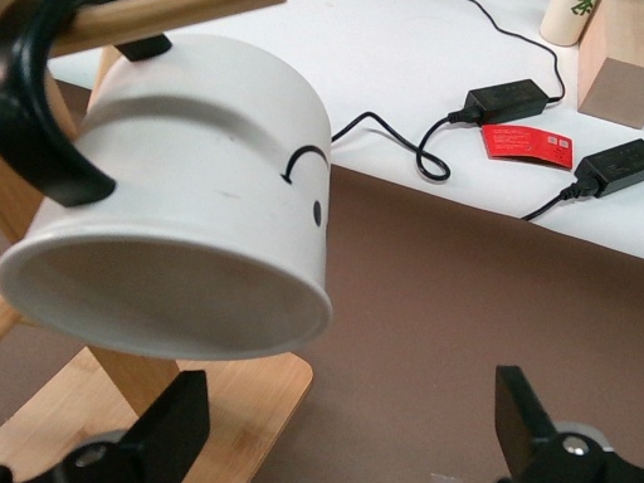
Which vertical edge of the frame is not the closest one to the black handle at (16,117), left or right? Answer: right
Which of the white mug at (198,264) or the black handle sits with a smaller gap to the image's lower border? Answer: the white mug
Would shifting the white mug a little to the left in the picture bring it closer to the black handle there? Answer: yes
Is `depth(the white mug) - depth(the black handle)` negative or positive? Answer: positive
To approach the white mug from its side facing away from the gripper, should you come in from the left or right, in the camera's view? Answer: left
If the photo were flipped upside down, which of the black handle or the white mug would end up nearer the top edge? Answer: the white mug
